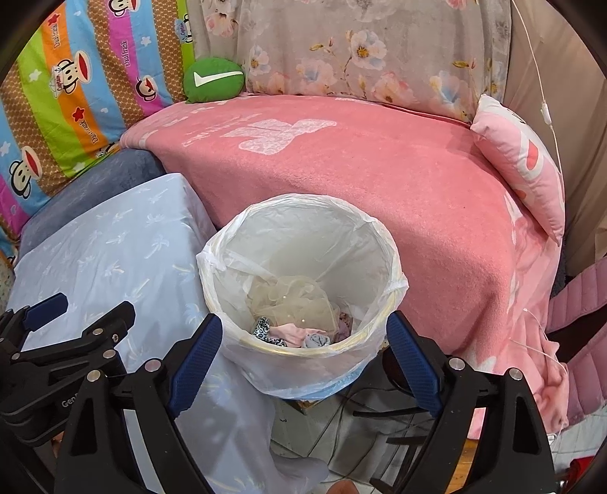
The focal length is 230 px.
Q: The surface at x=260, y=345 from the surface at x=478, y=277, distance (inches)? Leave out the unit.
A: 11.4
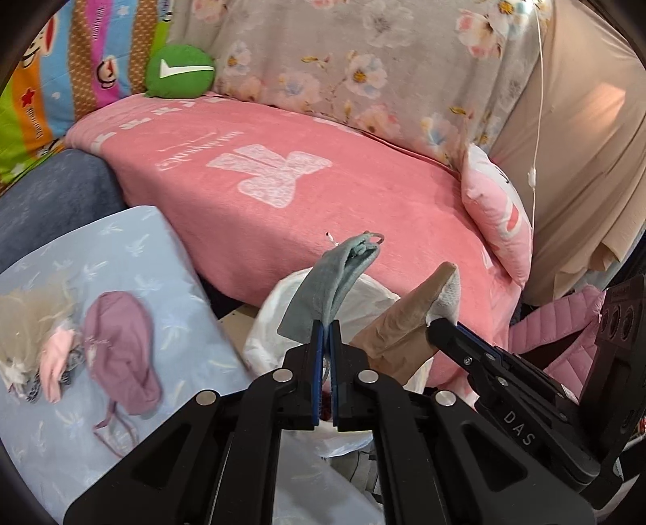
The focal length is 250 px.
Q: The surface at x=181, y=120 from the surface at x=334, y=209, distance (inches)? Leave out the unit.
A: 24.1
